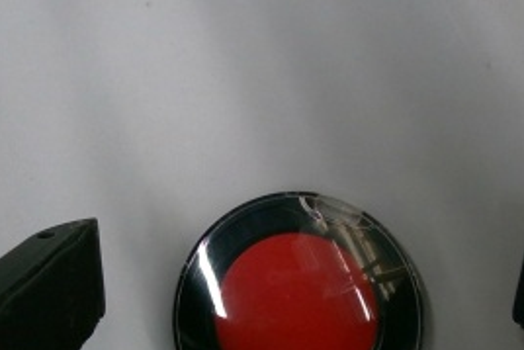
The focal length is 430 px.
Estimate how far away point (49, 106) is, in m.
0.129
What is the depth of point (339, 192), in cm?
12.1
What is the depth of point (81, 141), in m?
0.126
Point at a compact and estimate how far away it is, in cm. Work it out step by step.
Location: (298, 313)
Endpoints: (174, 313), (421, 313)
Size in pixels = 421 - 174 = 247 px
Actual size ~ 6.3 cm
Distance = focal length * actual size / size in pixels = 430 * 6.3 / 247 = 11.0 cm
